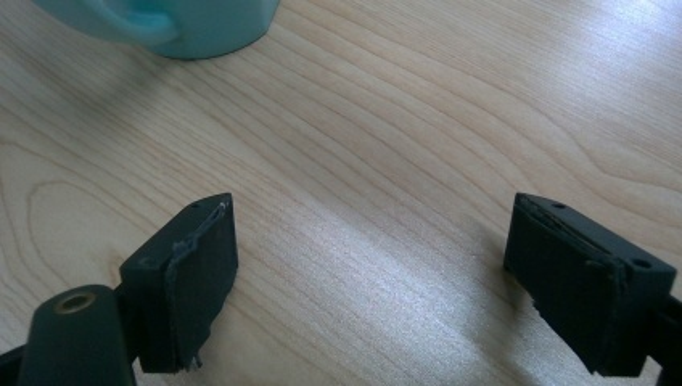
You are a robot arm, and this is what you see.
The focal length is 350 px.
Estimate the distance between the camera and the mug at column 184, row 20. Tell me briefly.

The mug at column 184, row 20 sits about 13.2 cm away.

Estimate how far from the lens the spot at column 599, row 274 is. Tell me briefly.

6.2 cm.

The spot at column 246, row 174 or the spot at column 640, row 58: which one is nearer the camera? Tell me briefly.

It's the spot at column 246, row 174.

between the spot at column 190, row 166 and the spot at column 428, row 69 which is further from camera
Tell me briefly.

The spot at column 428, row 69, by depth.

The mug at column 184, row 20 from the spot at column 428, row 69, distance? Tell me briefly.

9.7 cm or so.

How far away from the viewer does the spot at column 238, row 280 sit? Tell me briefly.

About 10.2 cm.

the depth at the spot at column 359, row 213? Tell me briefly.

It's 11.2 cm away.

